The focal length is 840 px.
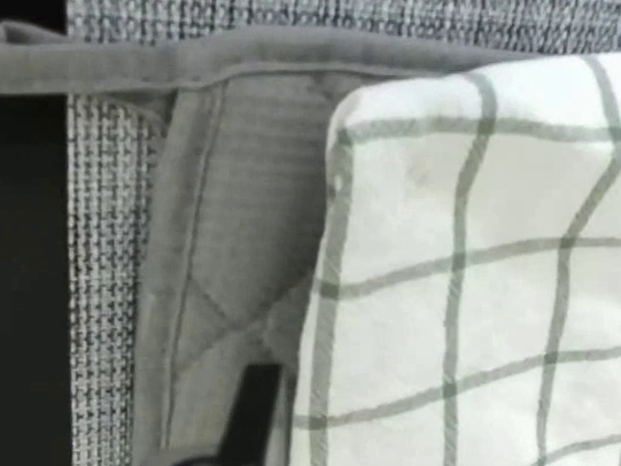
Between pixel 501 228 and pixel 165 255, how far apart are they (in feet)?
0.266

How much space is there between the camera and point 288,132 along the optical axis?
0.199 meters

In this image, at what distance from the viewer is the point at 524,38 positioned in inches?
8.54

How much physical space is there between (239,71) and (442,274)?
0.068 meters

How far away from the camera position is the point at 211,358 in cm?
21.4

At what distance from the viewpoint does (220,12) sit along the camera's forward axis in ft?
0.614

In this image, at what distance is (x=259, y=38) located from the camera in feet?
0.621

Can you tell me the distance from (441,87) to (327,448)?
0.093 metres

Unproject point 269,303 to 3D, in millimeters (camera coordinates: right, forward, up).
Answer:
(-10, 212, -18)

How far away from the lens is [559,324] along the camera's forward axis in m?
0.227

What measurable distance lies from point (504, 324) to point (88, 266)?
0.348ft

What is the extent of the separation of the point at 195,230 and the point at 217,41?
43mm

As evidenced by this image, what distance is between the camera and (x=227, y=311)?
0.688 ft

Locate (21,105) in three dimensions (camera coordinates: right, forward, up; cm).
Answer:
(-6.0, 18.1, 2.6)

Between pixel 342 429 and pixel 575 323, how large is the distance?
0.072 m

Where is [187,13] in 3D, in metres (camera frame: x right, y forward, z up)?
(-0.026, 0.185, 0.046)

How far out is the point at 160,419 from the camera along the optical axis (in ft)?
0.709

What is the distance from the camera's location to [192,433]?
0.220 meters
